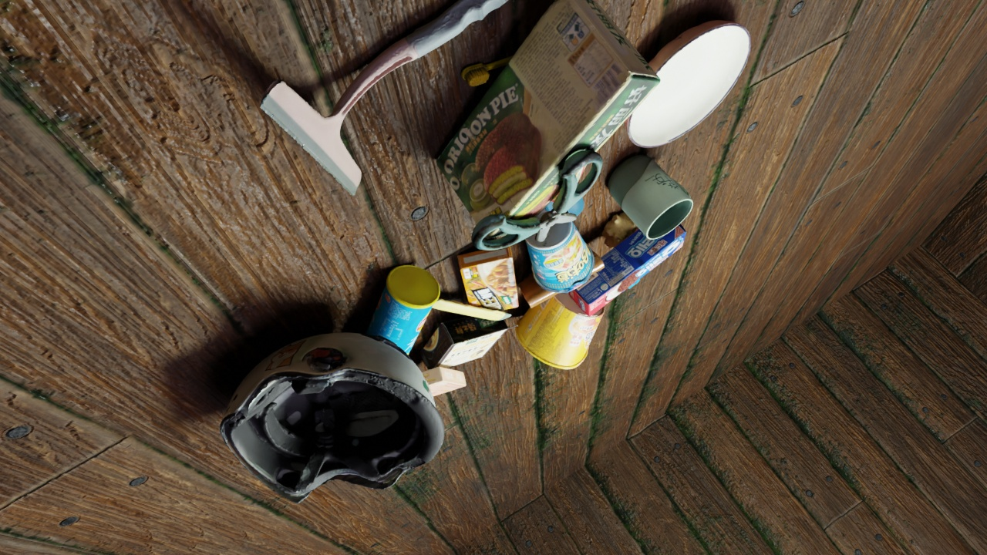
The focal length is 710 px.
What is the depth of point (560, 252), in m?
0.987
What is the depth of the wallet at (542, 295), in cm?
112.3
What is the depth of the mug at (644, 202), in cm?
105.1
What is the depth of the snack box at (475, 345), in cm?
114.4
